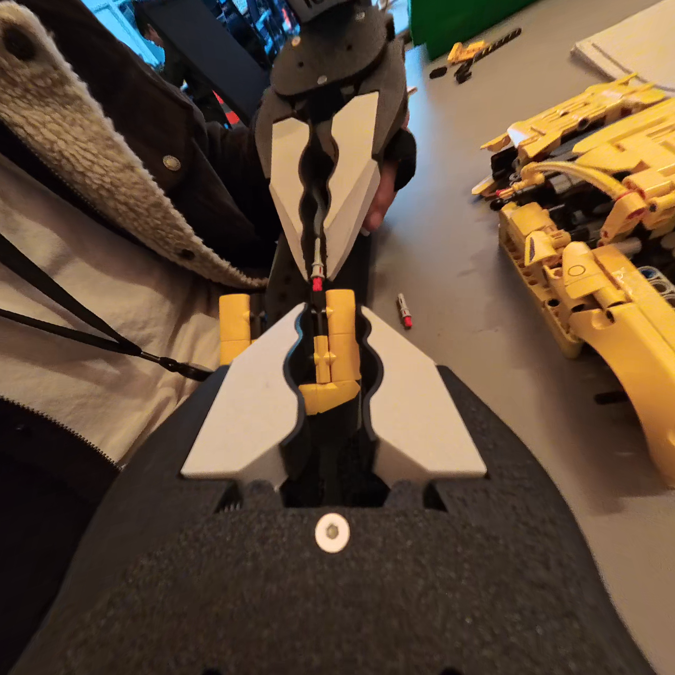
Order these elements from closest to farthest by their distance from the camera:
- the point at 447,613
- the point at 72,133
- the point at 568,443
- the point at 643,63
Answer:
the point at 447,613, the point at 568,443, the point at 72,133, the point at 643,63

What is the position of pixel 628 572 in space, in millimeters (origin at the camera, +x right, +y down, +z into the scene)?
(111, 90, 108)

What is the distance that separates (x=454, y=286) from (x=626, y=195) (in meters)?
0.103

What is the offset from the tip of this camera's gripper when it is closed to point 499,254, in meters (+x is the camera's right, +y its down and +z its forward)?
(0.119, -0.046, 0.055)

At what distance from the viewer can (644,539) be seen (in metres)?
0.111

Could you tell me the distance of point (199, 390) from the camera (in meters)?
0.084

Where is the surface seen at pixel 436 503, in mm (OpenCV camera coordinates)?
(22, 37, 62)

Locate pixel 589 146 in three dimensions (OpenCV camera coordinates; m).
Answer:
(0.120, -0.091, 0.135)

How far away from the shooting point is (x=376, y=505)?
15.9 centimetres

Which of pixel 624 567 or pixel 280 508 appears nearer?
pixel 280 508

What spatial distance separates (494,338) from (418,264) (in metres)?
0.093

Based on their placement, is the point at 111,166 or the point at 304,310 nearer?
the point at 304,310

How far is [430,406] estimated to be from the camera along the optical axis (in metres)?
0.079

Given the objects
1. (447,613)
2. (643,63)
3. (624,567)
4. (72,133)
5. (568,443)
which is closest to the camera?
(447,613)

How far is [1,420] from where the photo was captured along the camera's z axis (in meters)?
0.166

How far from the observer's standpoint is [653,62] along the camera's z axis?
22.6 centimetres

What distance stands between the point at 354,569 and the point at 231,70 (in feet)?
4.519

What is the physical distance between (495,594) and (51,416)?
0.295m

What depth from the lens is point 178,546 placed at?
48 millimetres

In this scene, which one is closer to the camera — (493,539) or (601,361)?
(493,539)

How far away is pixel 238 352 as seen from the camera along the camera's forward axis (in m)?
0.139

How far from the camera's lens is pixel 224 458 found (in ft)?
0.216

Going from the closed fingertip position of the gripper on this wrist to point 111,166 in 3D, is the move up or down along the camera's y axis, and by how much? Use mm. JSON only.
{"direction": "up", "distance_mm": 113}

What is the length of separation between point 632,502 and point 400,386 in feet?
0.392

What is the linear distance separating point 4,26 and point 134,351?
211mm

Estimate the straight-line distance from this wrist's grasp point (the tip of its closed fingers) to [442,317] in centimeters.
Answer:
9.1

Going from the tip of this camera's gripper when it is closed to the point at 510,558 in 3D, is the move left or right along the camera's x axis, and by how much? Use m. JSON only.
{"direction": "right", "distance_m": 0.029}
